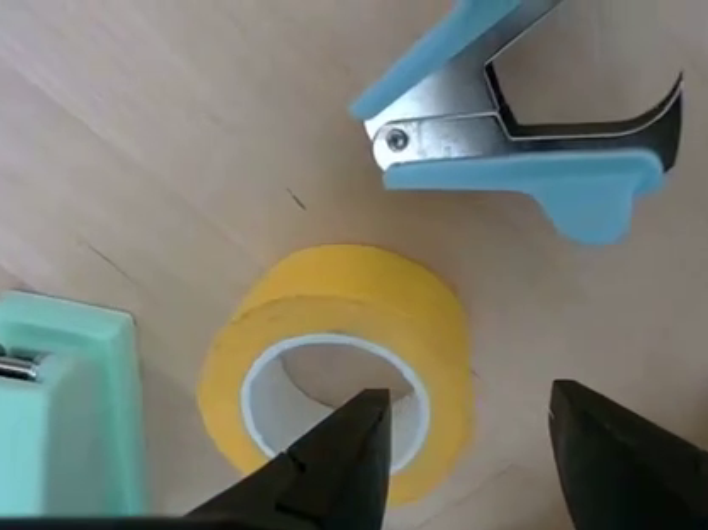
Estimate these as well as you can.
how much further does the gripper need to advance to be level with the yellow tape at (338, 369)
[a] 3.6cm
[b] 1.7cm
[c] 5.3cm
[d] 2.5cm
a
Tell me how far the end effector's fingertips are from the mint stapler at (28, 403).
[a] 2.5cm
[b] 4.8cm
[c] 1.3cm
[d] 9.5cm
d
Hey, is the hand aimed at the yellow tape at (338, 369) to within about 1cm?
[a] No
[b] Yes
a
